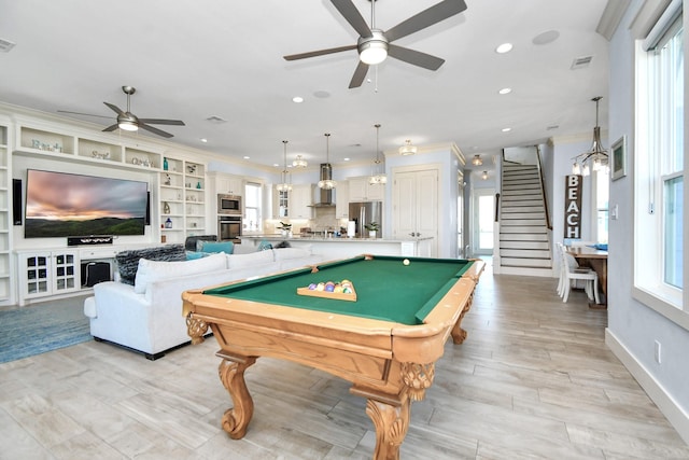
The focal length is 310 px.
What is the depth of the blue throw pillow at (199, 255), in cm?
392.4
